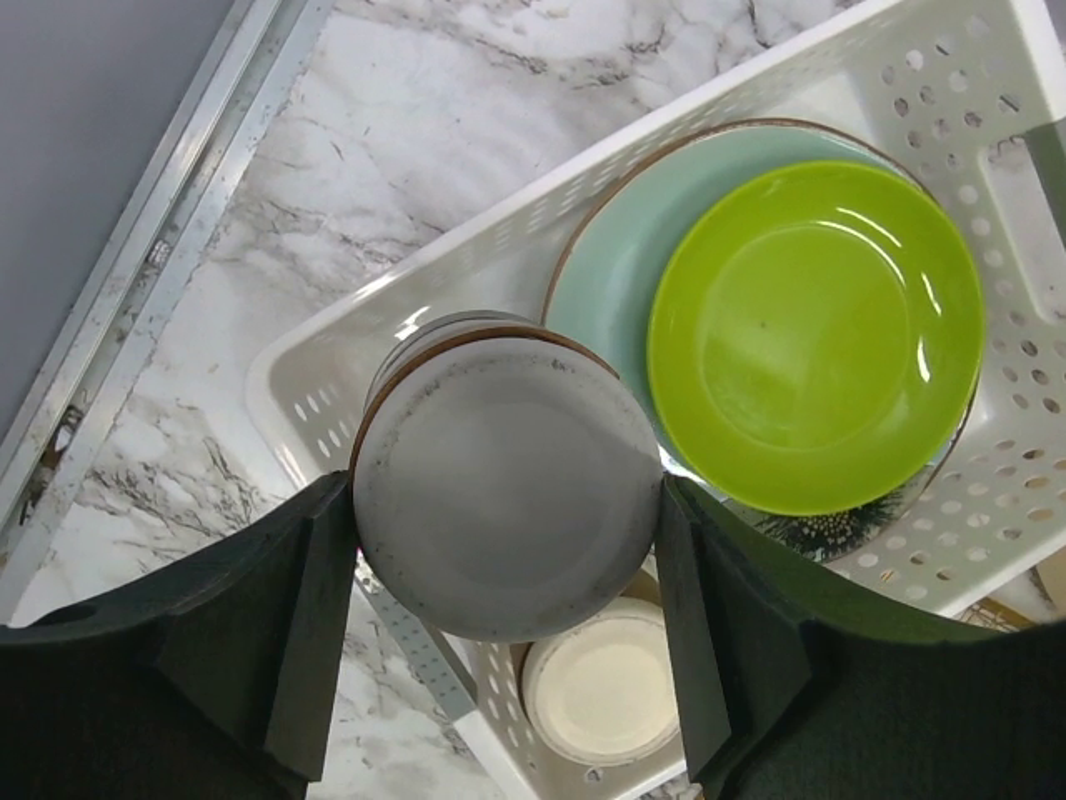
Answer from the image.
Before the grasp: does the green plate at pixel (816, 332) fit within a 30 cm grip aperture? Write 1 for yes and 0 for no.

1

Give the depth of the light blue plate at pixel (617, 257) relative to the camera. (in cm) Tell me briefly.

The camera is 27.1 cm from the light blue plate at pixel (617, 257).

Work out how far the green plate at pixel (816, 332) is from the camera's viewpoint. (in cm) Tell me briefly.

Approximately 28.7 cm.

